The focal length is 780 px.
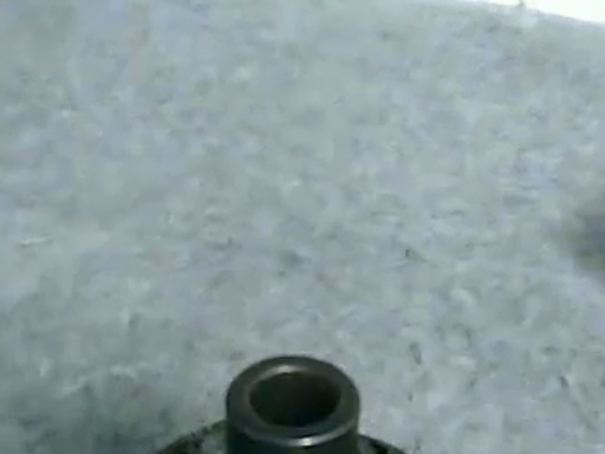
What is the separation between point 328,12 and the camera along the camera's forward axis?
1.360 ft

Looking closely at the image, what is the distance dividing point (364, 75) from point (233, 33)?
73 mm

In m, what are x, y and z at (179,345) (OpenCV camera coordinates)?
(-0.039, 0.037, 0.246)

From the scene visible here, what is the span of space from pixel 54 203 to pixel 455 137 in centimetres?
16.4

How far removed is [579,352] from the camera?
24.4 cm

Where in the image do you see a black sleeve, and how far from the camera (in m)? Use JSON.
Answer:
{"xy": [290, 411], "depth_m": 0.114}

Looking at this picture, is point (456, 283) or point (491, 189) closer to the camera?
point (456, 283)

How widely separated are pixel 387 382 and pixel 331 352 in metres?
0.020

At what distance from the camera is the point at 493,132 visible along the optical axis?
33.8 cm

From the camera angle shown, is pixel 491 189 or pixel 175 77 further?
pixel 175 77

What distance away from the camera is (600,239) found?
11.26 inches

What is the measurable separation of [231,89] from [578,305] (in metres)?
0.184

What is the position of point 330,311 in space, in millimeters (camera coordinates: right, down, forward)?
(9, 28, 257)

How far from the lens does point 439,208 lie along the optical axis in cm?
30.0

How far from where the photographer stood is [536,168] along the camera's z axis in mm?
319

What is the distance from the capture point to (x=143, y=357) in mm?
242

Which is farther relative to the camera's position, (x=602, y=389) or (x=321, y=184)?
(x=321, y=184)

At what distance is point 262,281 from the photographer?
26.8cm
